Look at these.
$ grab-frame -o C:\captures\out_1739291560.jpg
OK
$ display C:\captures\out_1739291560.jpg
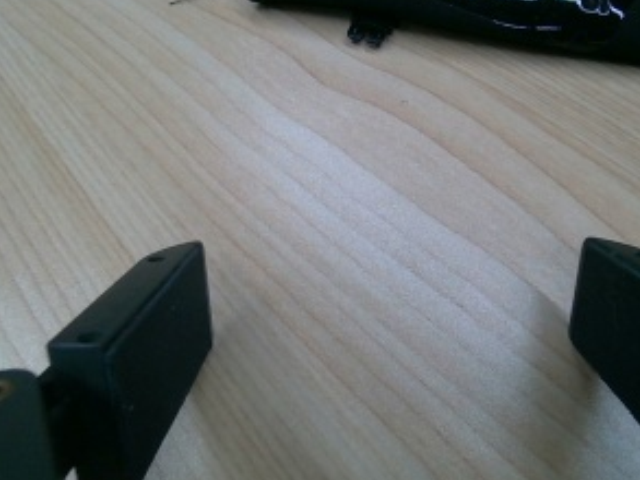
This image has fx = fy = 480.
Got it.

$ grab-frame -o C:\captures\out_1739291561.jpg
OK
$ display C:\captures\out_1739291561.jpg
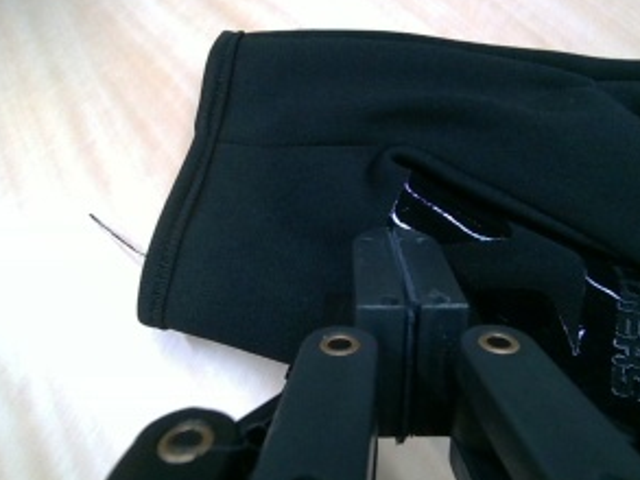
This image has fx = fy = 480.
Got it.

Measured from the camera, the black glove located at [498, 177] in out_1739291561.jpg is 11.0 cm away.
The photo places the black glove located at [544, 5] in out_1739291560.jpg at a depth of 13.1 cm.
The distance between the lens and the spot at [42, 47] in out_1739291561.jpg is 15.9 cm.
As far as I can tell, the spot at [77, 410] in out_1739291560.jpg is 6.2 cm from the camera.
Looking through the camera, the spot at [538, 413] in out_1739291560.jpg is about 9.3 cm away.
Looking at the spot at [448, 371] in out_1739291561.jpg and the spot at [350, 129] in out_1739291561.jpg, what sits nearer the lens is the spot at [448, 371] in out_1739291561.jpg.
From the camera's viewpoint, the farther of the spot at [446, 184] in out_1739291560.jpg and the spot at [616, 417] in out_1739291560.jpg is the spot at [446, 184] in out_1739291560.jpg.
